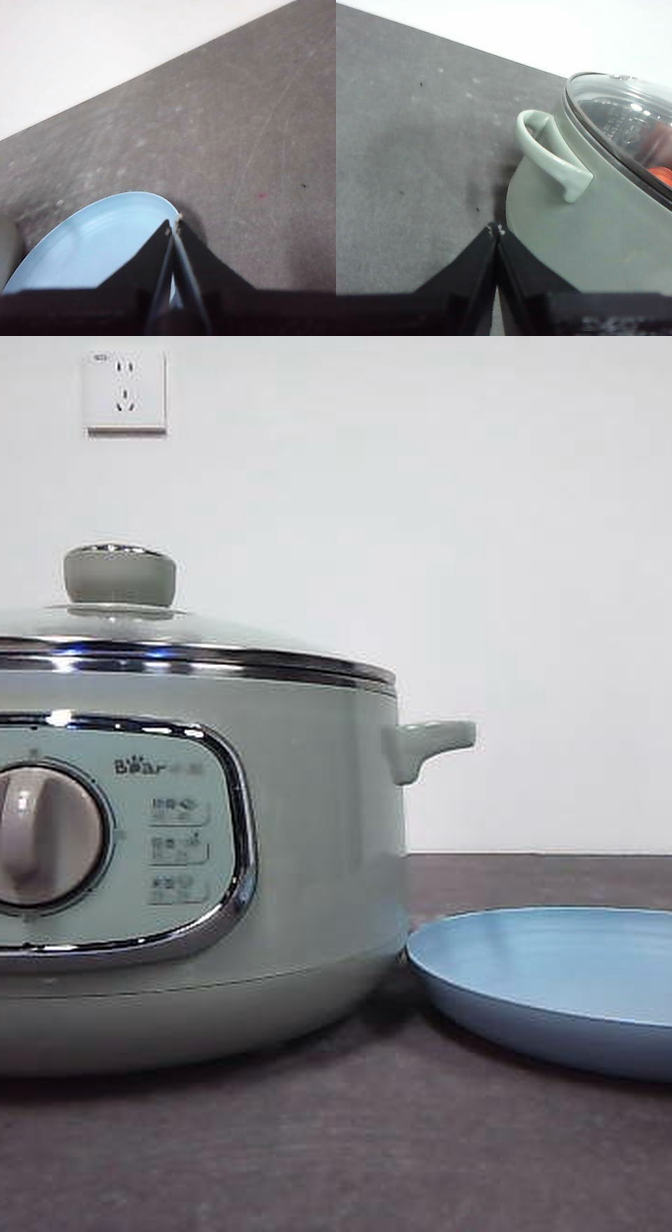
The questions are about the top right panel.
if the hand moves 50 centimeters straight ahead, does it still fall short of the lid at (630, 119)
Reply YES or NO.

NO

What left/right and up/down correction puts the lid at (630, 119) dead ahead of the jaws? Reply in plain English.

Jog 13.8 centimeters to the right and 0.5 centimeters up.

